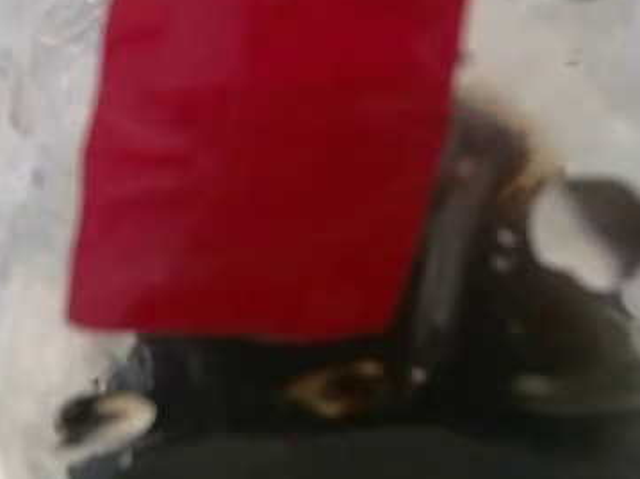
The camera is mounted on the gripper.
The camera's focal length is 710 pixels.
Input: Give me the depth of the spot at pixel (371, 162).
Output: 0.121 meters
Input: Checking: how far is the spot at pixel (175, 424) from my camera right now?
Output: 0.090 meters
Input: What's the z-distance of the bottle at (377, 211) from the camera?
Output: 0.119 meters
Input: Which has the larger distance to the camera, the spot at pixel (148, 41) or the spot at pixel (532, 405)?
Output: the spot at pixel (148, 41)
